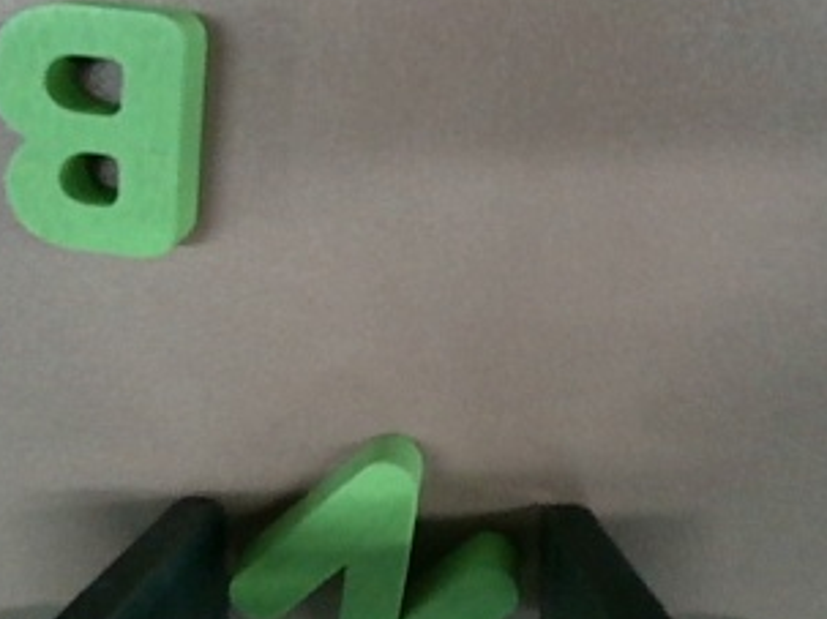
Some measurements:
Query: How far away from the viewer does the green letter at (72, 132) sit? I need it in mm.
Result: Along the camera's viewing axis, the green letter at (72, 132) is 131 mm out.
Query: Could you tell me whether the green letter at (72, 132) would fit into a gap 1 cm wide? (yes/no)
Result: No
